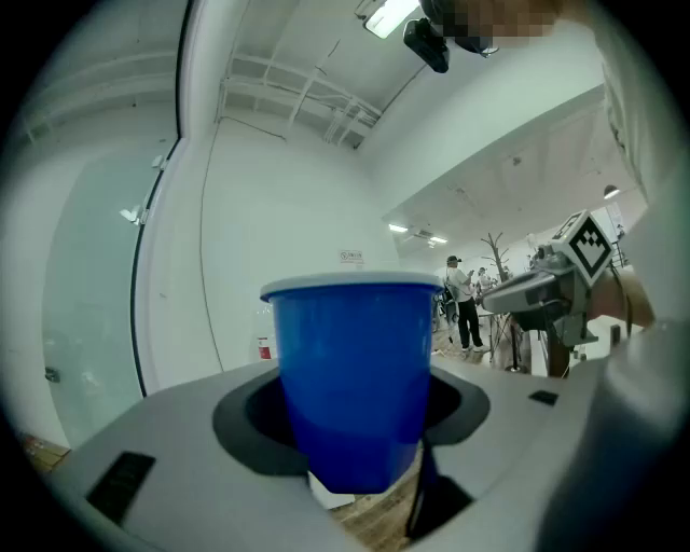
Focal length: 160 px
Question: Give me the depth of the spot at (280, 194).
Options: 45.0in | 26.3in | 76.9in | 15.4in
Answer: 45.0in

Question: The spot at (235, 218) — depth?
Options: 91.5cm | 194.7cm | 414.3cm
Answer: 91.5cm

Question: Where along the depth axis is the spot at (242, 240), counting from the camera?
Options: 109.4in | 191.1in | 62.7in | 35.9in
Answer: 35.9in

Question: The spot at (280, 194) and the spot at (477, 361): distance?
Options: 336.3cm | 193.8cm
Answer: 336.3cm

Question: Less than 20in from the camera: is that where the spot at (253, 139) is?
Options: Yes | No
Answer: No

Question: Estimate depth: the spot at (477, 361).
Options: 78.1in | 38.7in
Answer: 78.1in

